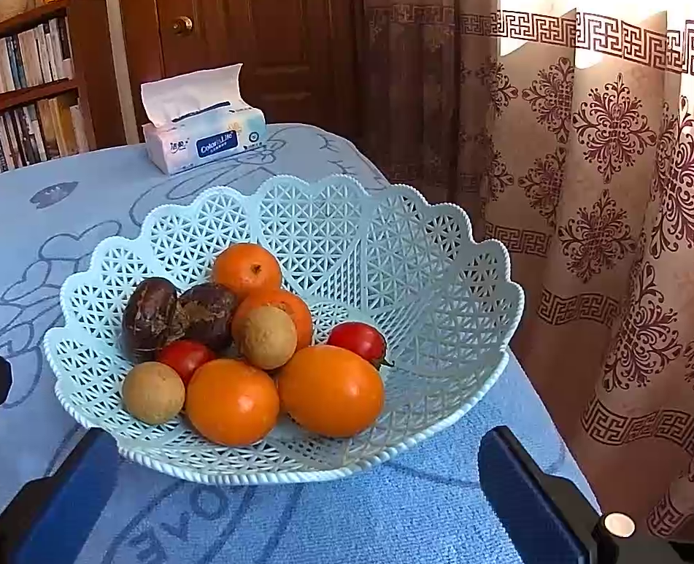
(1) Please tell me the depth of pixel 147,160 as seen from the camera. Give it in centimetres. Leave out the unit.
Solution: 49.8
(2) Camera distance of pixel 54,100 (centimetres)? Leave out the unit.
Solution: 108.1
(3) How far off is pixel 195,243 from whoever took this picture (centimetres)? Leave out the unit.
Solution: 26.8
(4) Estimate the camera's range to pixel 350,547. Give it in centimetres. Leave out the unit.
Solution: 14.0
(5) Pixel 137,458 and pixel 179,77: which of them is farther from the lens?
Solution: pixel 179,77
(6) From this vantage point, how far off is pixel 630,168 (centimetres)? Leave out the unit.
Solution: 51.5
(7) How far is it from pixel 137,458 over to pixel 54,100 (centimetres)? Leave out the unit.
Solution: 141.3
(8) Estimate the distance that separates pixel 350,547 and pixel 147,160. Give it in centimetres. Leave out the unit.
Solution: 49.9
